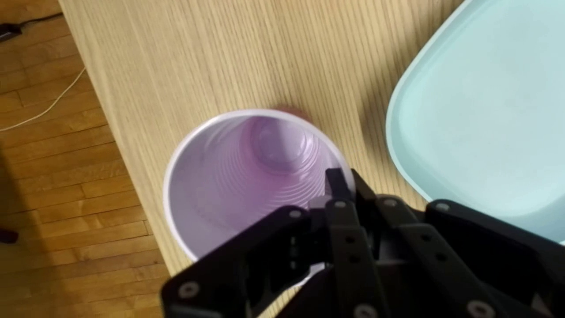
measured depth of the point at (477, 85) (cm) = 25.0
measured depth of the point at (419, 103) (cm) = 25.8
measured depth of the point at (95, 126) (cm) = 106.7
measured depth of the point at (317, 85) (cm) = 26.3
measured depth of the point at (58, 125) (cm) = 108.1
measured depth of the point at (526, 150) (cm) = 25.9
